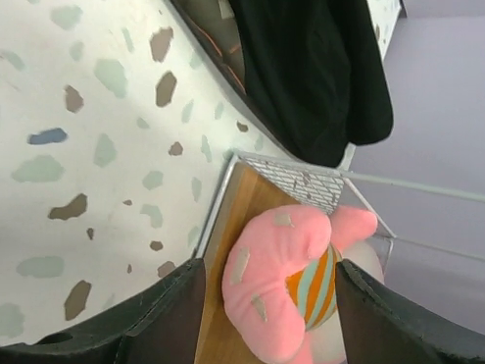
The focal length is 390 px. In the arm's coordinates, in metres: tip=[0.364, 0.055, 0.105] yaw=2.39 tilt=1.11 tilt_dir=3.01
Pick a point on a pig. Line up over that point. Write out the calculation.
Pig: at (279, 274)
Spot straight below the gripper: (110, 222)
Offset right in the picture ≈ 0.069 m
Offset up in the picture ≈ -0.043 m
Picture right, in the arm's axes = (cos(yaw), sin(yaw)) = (cos(2.39), sin(2.39)) = (-0.731, 0.683)
Picture up, in the arm's axes = (-sin(yaw), cos(yaw)) = (-0.683, -0.731)
Move = offset right × picture right + offset up × picture up = 0.069 × (-0.731, 0.683) + (-0.043) × (-0.683, -0.731) = (-0.021, 0.079) m
Goal = tip + move = (0.364, 0.055) + (-0.021, 0.079) = (0.343, 0.134) m
Length of the move = √((-0.021)² + 0.079²) = 0.082 m
Already lined up (within 0.02 m)? 0.082 ≥ 0.02, so no
